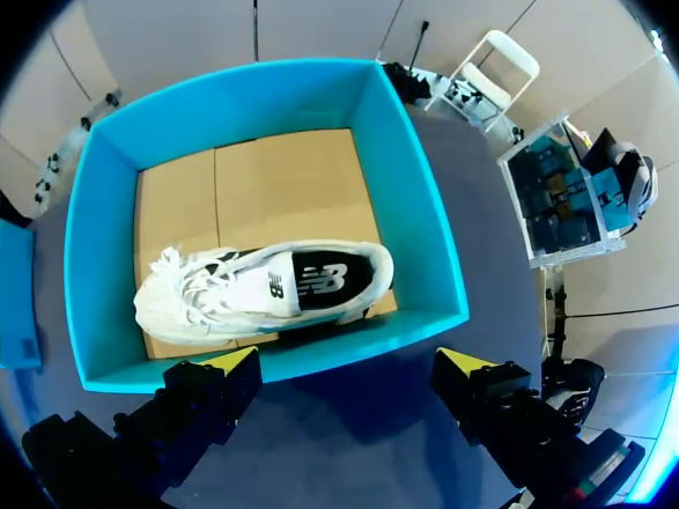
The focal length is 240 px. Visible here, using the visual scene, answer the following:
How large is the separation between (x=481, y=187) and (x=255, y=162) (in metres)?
0.390

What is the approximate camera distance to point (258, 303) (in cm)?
19.0

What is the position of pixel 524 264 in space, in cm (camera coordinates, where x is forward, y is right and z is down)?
(37.8, 36.2, 1.6)

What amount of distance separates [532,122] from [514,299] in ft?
6.908

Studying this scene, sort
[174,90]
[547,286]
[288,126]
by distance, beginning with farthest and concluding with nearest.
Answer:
[547,286] → [288,126] → [174,90]

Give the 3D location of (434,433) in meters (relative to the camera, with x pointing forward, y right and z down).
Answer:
(0.284, 0.146, 0.278)

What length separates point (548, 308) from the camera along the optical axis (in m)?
1.317

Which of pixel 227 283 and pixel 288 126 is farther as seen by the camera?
pixel 288 126

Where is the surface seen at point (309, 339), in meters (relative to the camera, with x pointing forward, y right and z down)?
(0.239, -0.031, 0.087)

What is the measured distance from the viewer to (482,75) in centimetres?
112.9

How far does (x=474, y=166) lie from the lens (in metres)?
0.396

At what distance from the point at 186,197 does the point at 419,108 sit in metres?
1.701

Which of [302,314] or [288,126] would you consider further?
[288,126]

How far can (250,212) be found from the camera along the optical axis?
0.300 metres

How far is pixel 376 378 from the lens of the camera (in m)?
0.289

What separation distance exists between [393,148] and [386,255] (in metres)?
0.127

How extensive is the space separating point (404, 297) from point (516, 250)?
28.5cm

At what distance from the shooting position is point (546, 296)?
52.17 inches

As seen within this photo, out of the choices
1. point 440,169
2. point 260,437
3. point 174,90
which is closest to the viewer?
point 174,90

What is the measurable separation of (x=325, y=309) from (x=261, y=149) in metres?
0.251

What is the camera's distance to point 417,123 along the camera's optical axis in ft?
1.280

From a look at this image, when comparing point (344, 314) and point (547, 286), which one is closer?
point (344, 314)

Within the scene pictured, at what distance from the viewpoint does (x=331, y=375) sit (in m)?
0.281
